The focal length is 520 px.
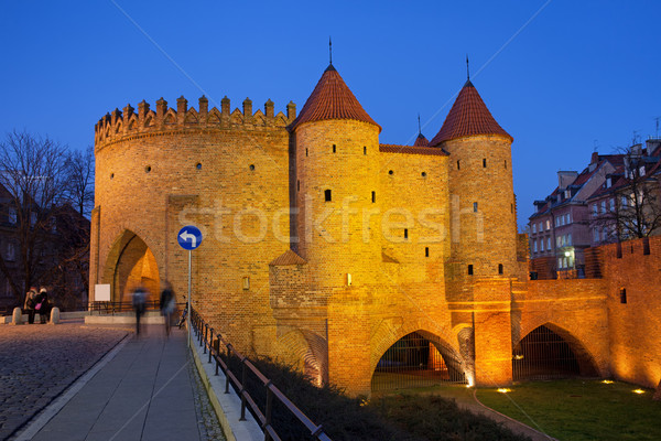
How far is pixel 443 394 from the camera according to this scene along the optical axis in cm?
2203

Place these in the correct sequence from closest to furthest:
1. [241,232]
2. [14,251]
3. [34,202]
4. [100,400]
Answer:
1. [100,400]
2. [241,232]
3. [34,202]
4. [14,251]

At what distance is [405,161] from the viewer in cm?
2381

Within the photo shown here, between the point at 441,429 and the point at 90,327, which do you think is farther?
the point at 90,327

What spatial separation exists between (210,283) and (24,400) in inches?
587

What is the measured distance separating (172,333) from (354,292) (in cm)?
715

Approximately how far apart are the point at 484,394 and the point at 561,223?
3346cm

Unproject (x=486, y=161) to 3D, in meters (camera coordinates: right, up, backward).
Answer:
(7.14, 2.70, -23.73)

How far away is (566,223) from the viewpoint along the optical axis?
161 ft

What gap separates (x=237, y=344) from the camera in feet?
74.6

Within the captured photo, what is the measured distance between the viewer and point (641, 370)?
23.1 meters

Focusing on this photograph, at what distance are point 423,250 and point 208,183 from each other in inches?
405

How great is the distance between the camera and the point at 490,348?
906 inches

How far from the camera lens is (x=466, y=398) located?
21.2 m

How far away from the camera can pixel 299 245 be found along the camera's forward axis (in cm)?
2236

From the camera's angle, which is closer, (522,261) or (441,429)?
(441,429)

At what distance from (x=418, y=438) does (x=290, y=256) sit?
32.6ft

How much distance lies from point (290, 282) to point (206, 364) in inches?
454

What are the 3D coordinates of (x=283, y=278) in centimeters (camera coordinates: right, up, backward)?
(-191, -236, -2119)

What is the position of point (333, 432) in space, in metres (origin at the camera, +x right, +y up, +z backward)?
(0.05, -3.54, -8.66)

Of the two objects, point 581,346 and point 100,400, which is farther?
point 581,346

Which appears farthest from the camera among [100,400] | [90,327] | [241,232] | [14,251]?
[14,251]

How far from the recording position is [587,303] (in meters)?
25.5
